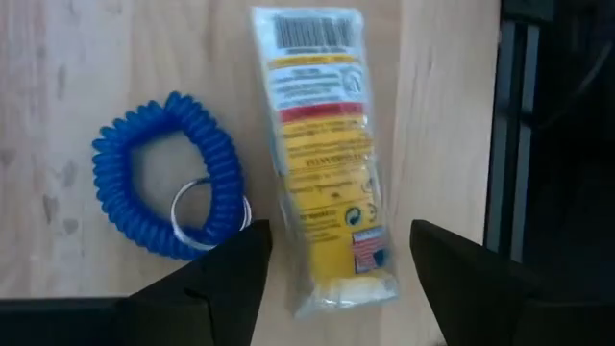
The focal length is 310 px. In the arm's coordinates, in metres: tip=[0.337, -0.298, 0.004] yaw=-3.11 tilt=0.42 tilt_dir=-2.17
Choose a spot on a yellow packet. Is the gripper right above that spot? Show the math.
Yellow packet: at (325, 154)
Where the gripper would land: (338, 230)
Gap right in the picture ≈ -0.009 m
Gap up in the picture ≈ 0.026 m
Picture right, in the arm's axes = (cos(yaw), sin(yaw)) = (cos(-3.11), sin(-3.11)) = (-1.000, -0.032)
Picture up, in the arm's axes = (-sin(yaw), cos(yaw)) = (0.032, -1.000)
Move = gap right × picture right + gap up × picture up = -0.009 × (-1.000, -0.032) + 0.026 × (0.032, -1.000) = (0.010, -0.026) m
New position = tip + move = (0.337, -0.298) + (0.010, -0.026) = (0.347, -0.324) m
Length of the move = √(0.010² + (-0.026)²) = 0.028 m
Lined up (within 0.02 m)? 0.028 ≥ 0.02, so no
